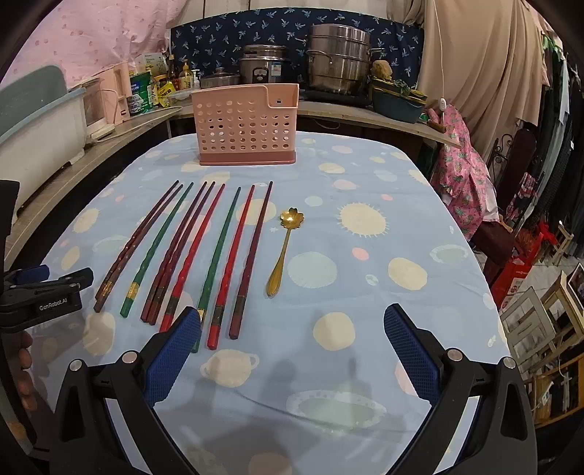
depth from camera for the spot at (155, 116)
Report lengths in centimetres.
55.5 cm
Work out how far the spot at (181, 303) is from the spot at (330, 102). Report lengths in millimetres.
926 mm
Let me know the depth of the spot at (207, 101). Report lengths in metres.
0.308 m
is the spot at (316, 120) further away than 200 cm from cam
nope
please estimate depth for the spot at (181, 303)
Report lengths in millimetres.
191 mm
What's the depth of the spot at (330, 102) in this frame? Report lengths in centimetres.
79.7 cm
